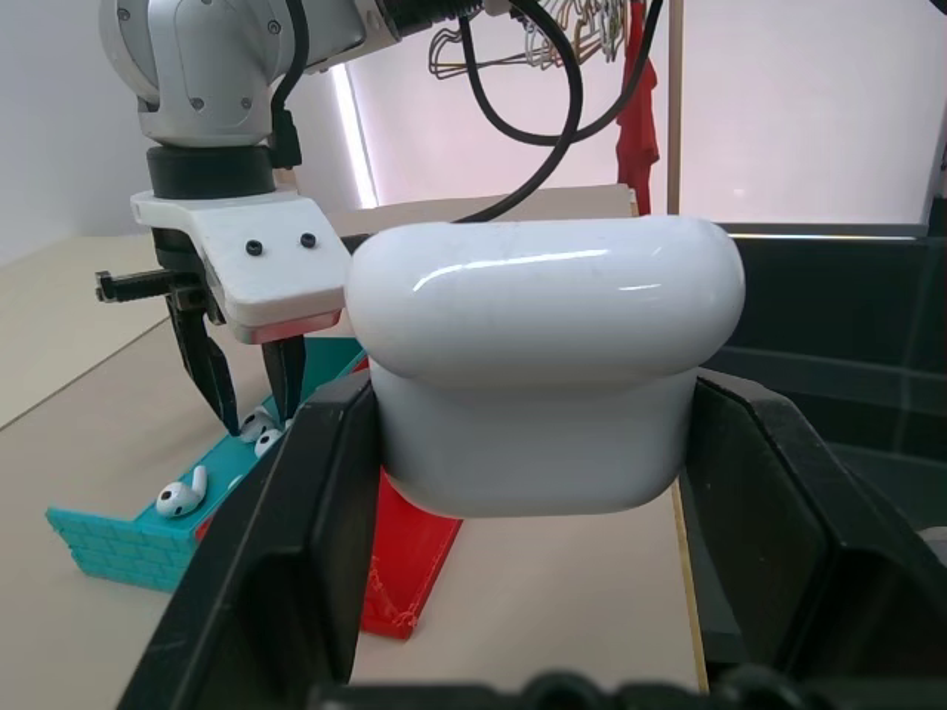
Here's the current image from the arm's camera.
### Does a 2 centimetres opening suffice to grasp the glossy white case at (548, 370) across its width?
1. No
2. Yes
1

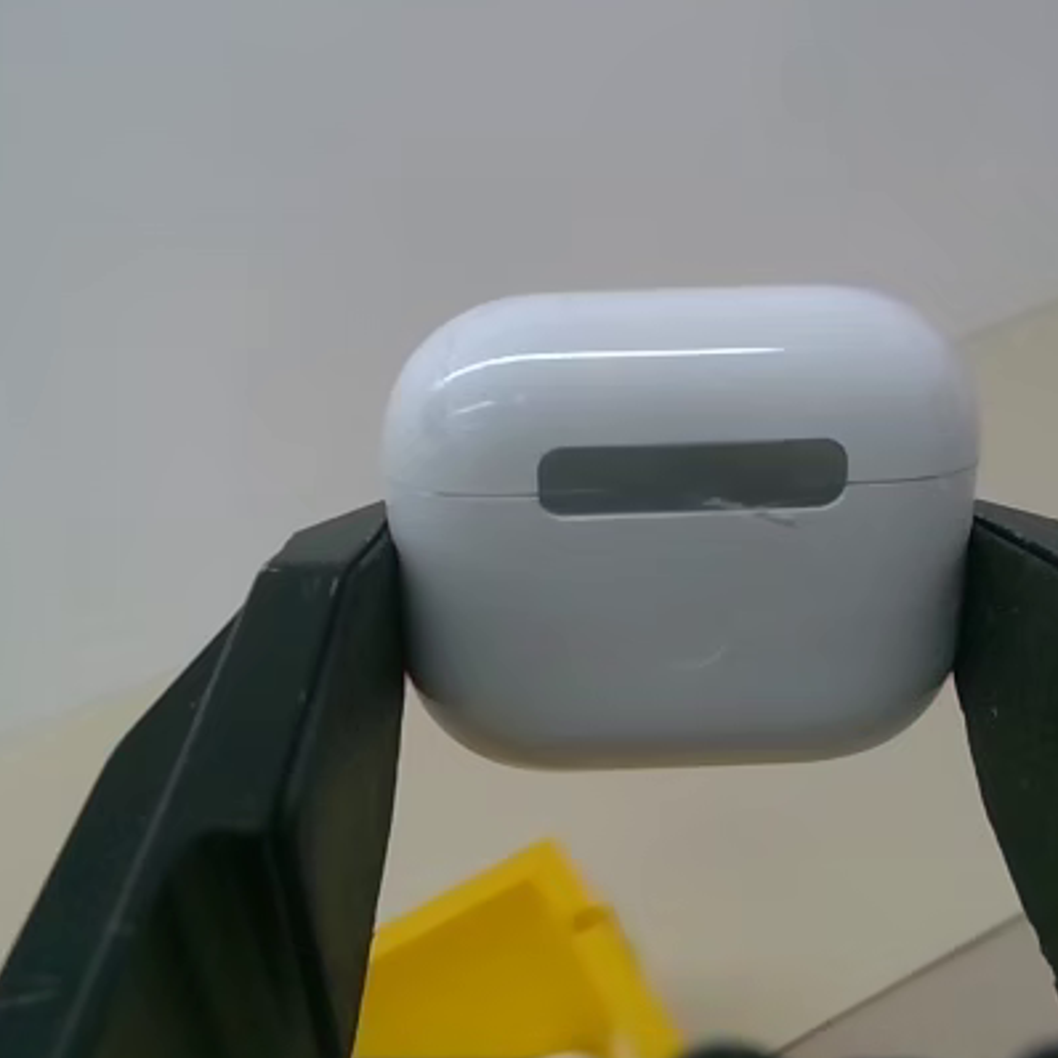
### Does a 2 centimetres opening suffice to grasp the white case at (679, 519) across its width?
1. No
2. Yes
1

